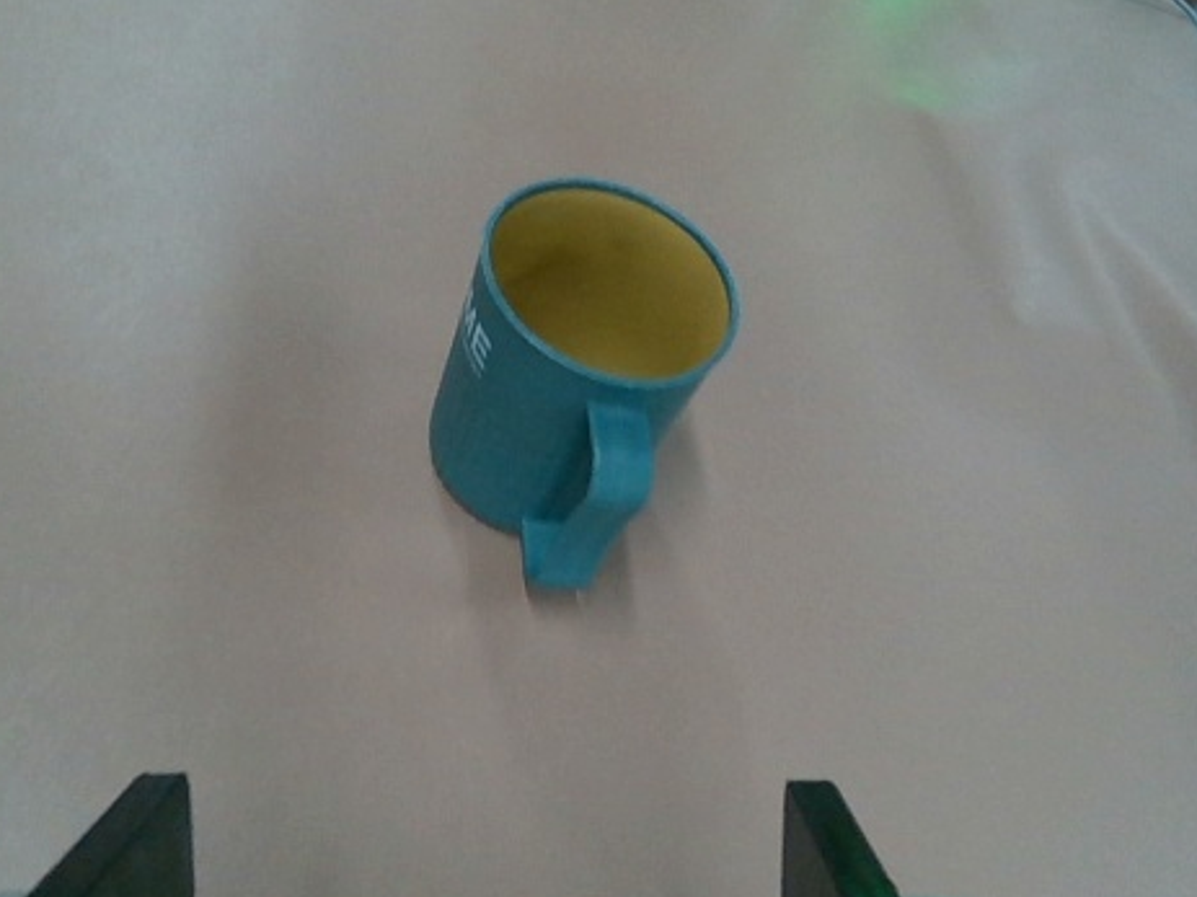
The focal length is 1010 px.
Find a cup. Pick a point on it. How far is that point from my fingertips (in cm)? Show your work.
Where the fingertips would meet: at (490, 798), depth ≈ 16.4 cm
Cup: at (582, 399), depth ≈ 26.8 cm
Ahead = object depth - fingertip depth = 26.8 - 16.4 = 10.4 cm
Right of the fingertips ≈ 1.8 cm
Down from the fingertips ≈ -6.8 cm
Distance = √(ahead² + right² + down²) = √(10.4² + 1.8² + (-6.8)²) = 12.6 cm
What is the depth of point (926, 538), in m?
0.390
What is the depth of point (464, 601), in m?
0.317
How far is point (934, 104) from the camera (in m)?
0.605
